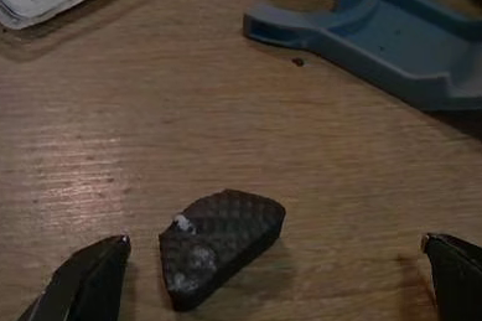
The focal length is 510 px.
The dark textured chip at (218, 243) — how long is it in m?
0.028
Jaw opening for the dark textured chip at (218, 243) in m?
0.017
Find the distance between the dark textured chip at (218, 243) and the camera. [m]
0.102
